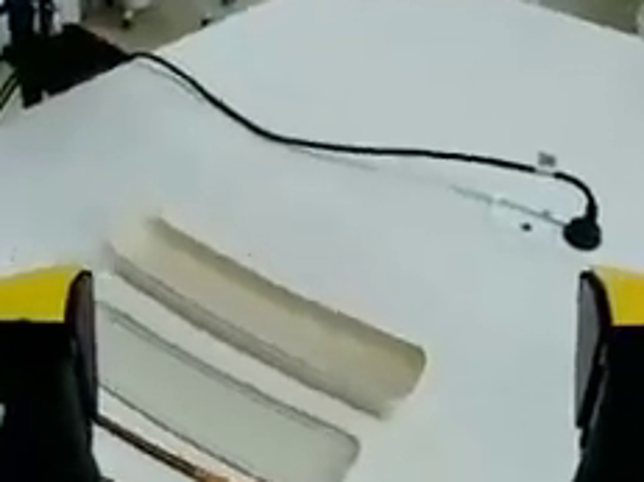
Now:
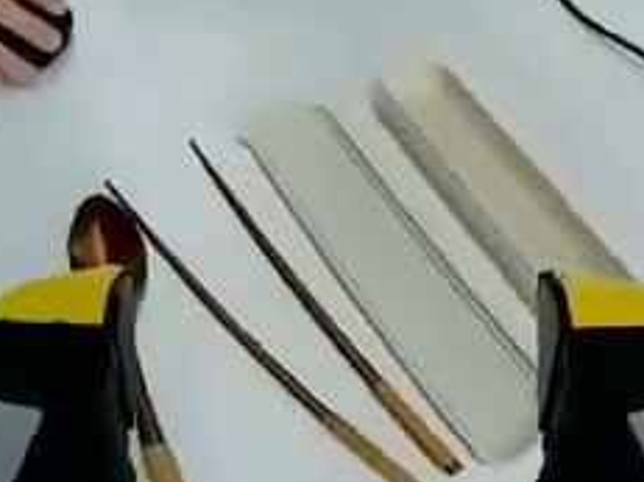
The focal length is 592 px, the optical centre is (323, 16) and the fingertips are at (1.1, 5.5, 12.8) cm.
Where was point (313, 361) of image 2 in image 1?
[140, 472]
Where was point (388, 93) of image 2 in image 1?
[119, 254]
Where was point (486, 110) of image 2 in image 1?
[199, 241]
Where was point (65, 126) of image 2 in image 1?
out of view
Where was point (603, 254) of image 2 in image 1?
[342, 319]
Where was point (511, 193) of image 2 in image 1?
[242, 299]
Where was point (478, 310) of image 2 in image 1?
[253, 395]
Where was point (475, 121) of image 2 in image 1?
[193, 252]
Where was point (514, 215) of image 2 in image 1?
[250, 315]
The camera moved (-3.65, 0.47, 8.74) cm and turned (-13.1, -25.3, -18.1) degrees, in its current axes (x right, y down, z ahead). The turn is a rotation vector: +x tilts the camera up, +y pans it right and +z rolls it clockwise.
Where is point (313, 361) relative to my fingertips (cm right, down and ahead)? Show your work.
Same point in image 1: (140, 472)
Lens distortion: too large to triangulate
Depth ≈ 24.8 cm
Right of the camera ≈ -0.5 cm
Down from the camera ≈ 16.5 cm
From the fingertips = (right, down, depth) - fingertips = (-0.5, 16.5, 24.8) - (1.1, 5.5, 12.8) = (-1.6, 11.0, 12.0) cm
Would the fingertips close on that exact spot? no
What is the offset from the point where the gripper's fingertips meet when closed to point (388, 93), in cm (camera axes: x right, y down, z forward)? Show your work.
Same point in image 1: (119, 254)
Lens distortion: too large to triangulate
Depth ≈ 37.4 cm
Right of the camera = (x - centre x) × depth / focal length = (388 - 323) × 37.4 / 592 = 4.1 cm
Down from the camera = (y - centre y) × depth / focal length = (93 - 16) × 37.4 / 592 = 4.9 cm
From the fingertips = (right, down, depth) - fingertips = (4.1, 4.9, 37.4) - (1.1, 5.5, 12.8) = (3.0, -0.6, 24.6) cm
Would the fingertips close on that exact spot? no
